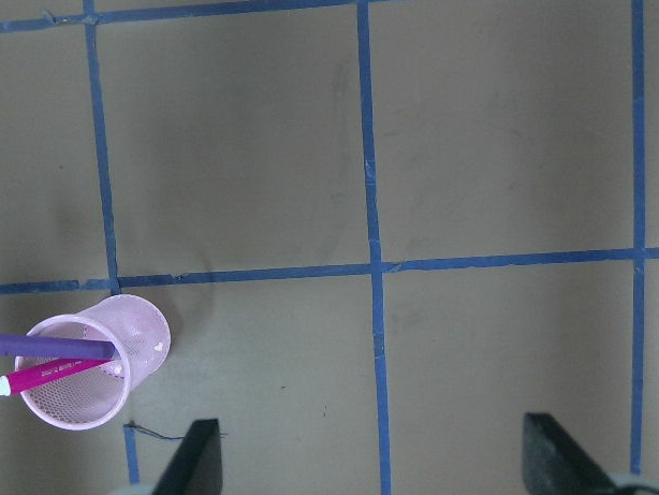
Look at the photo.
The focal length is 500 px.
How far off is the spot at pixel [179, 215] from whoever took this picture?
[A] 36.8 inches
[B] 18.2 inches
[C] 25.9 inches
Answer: B
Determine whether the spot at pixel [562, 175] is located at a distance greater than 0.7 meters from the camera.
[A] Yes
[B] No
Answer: B
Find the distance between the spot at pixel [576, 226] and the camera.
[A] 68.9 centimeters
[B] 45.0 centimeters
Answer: B
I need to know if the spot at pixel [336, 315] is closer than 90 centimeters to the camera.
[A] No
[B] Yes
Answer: B
